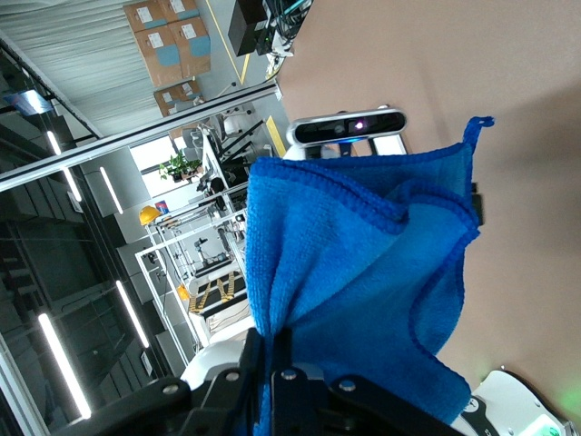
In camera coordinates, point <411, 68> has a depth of 0.651 m.
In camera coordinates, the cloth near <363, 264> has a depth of 0.150 m.
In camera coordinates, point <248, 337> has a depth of 0.150 m.
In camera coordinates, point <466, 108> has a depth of 0.574 m.
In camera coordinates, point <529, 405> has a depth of 0.681 m.
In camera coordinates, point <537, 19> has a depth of 0.425 m.
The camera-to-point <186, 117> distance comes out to 1.630 m.
